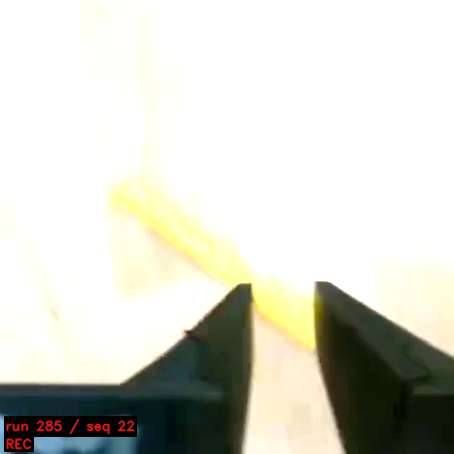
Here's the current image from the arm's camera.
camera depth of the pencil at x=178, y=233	15.3 centimeters
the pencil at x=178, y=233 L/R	left
